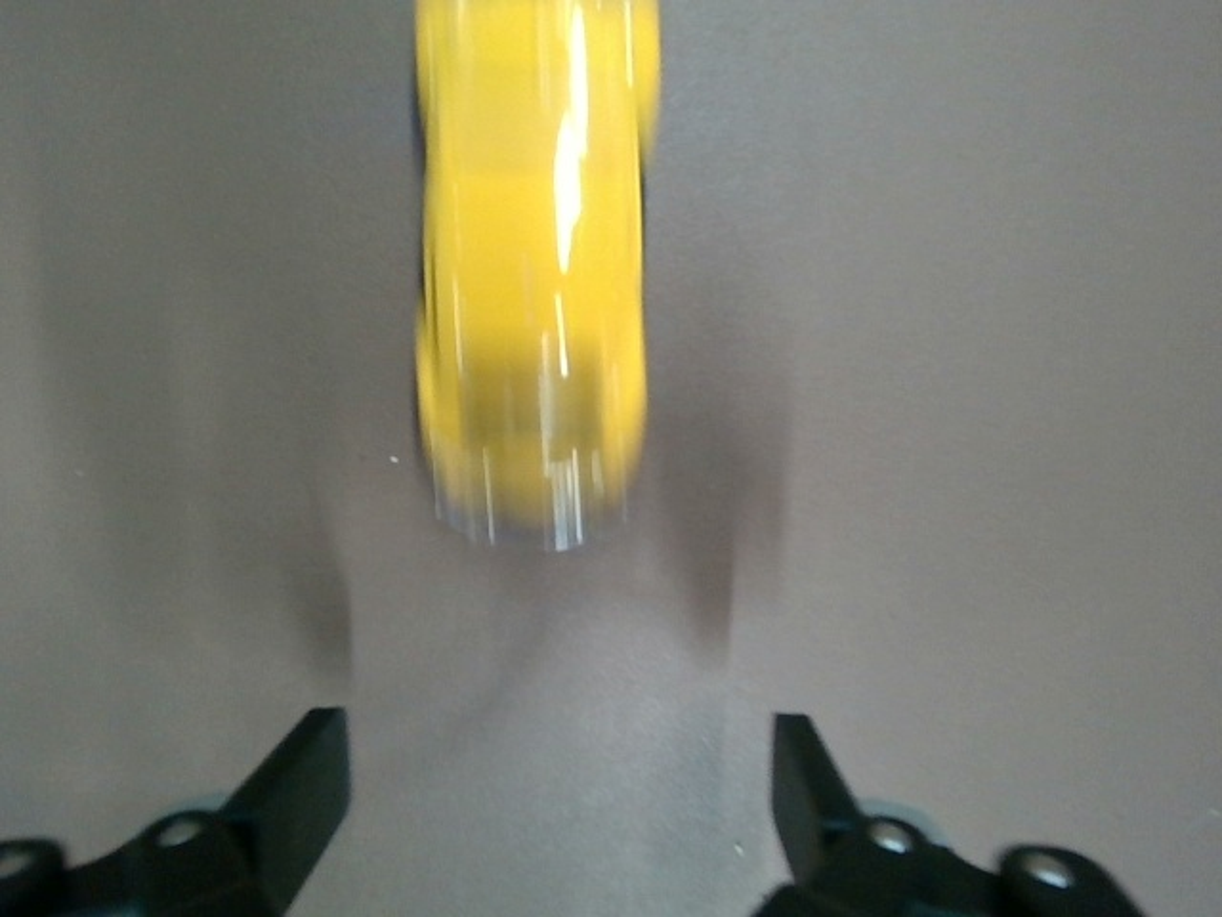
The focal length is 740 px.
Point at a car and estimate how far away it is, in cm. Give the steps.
Location: (537, 90)
Opposite edges: (424, 275), (640, 275)
Span in the image = 640 - 424 = 216 px
Physical span ≈ 4.1 cm
Depth = focal length * physical span / span in the image = 740 * 4.1 / 216 = 14.0 cm
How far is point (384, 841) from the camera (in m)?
0.173
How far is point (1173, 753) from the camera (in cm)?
18.9
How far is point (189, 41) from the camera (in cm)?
14.9
